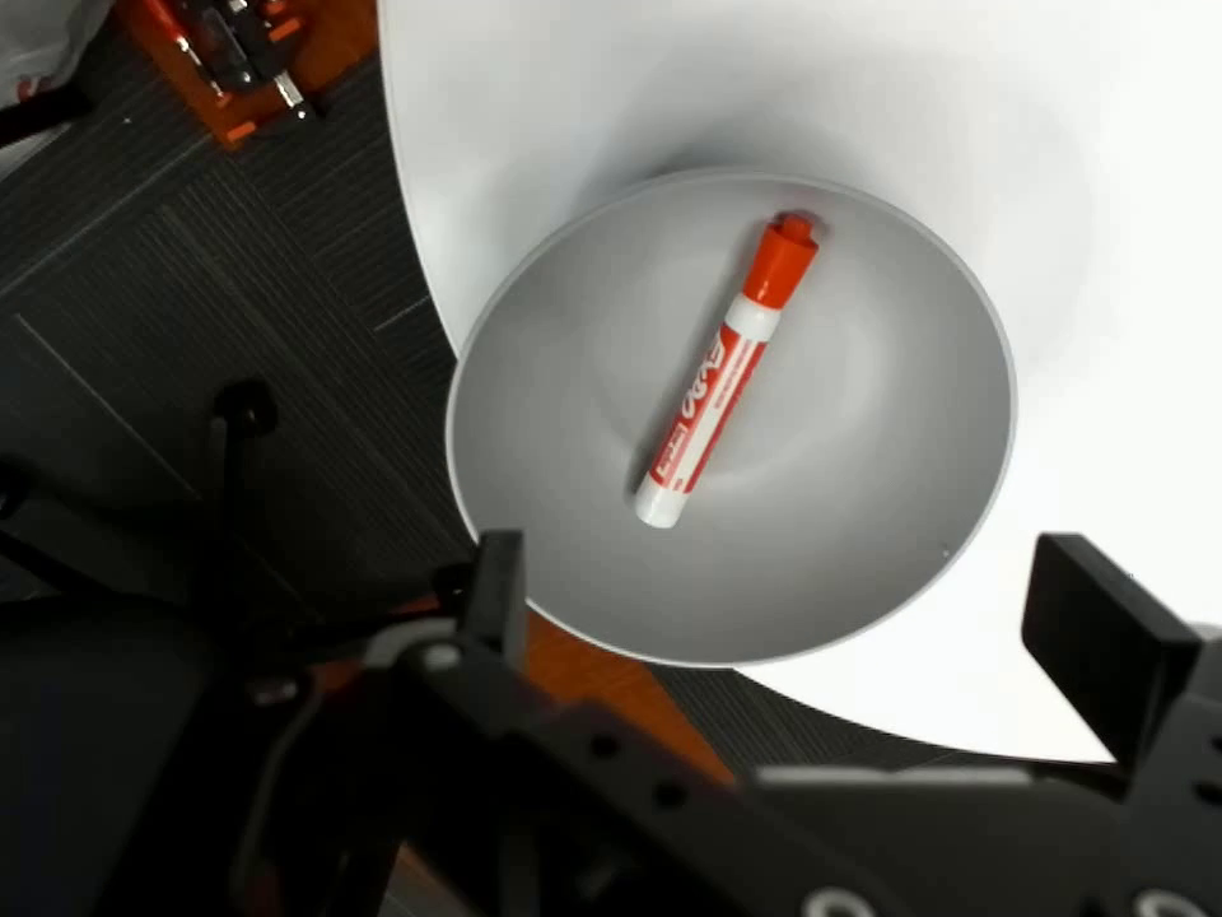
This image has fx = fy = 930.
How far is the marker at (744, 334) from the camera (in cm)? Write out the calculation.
Physical size ≈ 11.7 cm
Edges: (651, 524), (803, 216)
Apparent size = √((803 - 651)² + (524 - 216)²) = 343 px
Distance = focal length · physical size / apparent size = 930 · 11.7 / 343 = 31.7 cm
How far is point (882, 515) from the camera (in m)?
0.33
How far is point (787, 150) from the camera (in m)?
0.30
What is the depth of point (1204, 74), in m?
0.28
